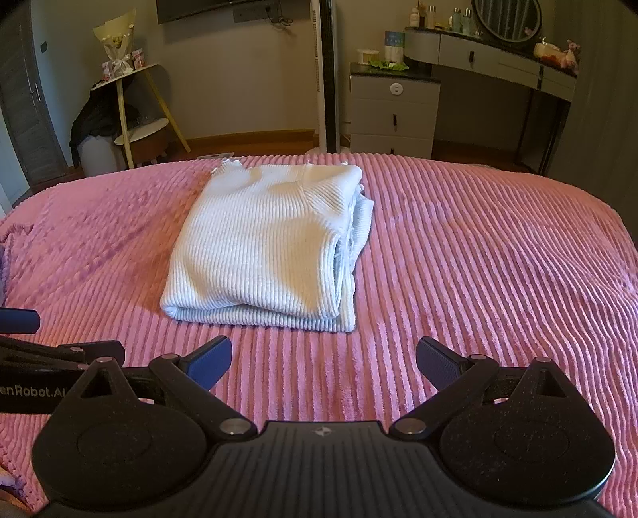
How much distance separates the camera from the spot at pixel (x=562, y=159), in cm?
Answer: Maybe 111.8 centimeters.
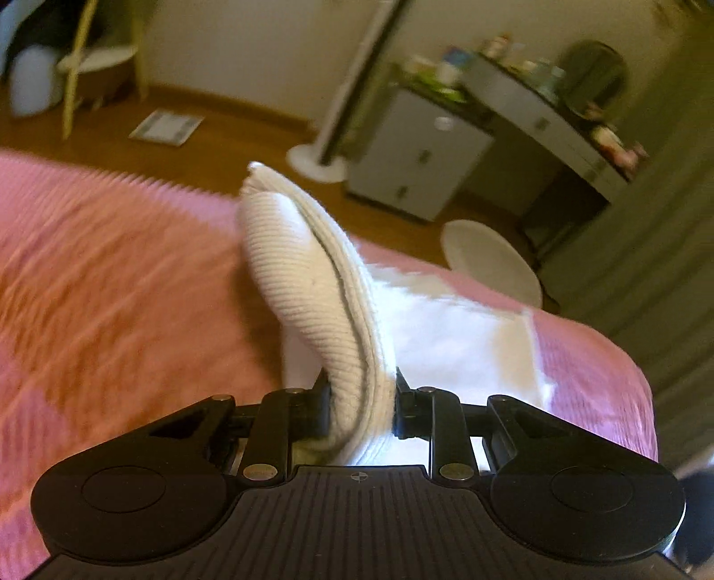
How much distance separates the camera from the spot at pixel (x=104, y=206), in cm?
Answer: Maybe 26.6 centimeters.
